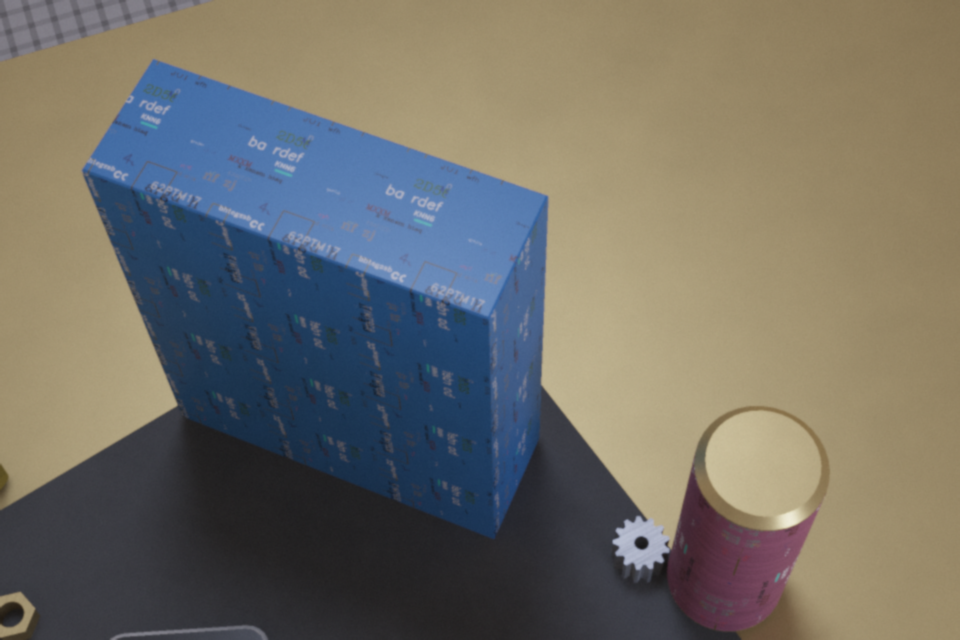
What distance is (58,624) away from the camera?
754mm

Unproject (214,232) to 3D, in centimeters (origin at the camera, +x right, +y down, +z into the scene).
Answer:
(-9.9, -3.3, 61.2)

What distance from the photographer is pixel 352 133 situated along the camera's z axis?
2.031 feet

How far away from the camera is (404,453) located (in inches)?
28.49

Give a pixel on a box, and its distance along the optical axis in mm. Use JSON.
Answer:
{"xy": [331, 291], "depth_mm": 614}

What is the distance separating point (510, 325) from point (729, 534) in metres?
0.122

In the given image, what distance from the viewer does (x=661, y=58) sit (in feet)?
2.963

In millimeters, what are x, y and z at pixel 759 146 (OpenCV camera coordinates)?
(149, -92, 874)

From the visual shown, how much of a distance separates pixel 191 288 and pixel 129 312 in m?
0.178

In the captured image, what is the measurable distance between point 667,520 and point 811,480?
0.478 ft

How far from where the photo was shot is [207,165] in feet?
2.012

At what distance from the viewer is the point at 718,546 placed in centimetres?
66.2

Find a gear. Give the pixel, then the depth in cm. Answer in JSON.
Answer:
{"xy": [640, 549], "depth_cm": 76.6}

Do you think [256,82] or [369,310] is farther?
[256,82]

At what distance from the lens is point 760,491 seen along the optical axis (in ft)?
2.088

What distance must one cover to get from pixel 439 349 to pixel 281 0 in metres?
0.376

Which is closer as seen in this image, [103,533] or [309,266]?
[309,266]

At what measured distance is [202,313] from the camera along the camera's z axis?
2.240 ft

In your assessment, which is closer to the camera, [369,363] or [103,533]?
[369,363]
